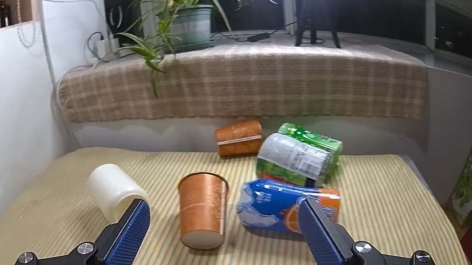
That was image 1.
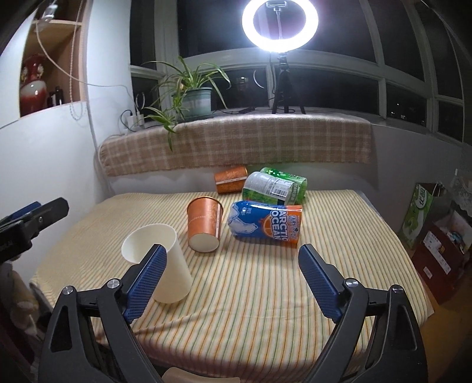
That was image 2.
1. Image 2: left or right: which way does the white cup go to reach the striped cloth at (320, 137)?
right
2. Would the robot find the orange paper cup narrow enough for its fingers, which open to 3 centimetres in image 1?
no
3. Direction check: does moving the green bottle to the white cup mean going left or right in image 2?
left
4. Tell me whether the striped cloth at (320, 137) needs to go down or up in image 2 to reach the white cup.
down
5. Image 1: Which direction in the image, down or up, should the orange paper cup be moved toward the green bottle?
up
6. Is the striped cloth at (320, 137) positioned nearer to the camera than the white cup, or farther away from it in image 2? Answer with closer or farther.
farther
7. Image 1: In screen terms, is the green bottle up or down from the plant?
down
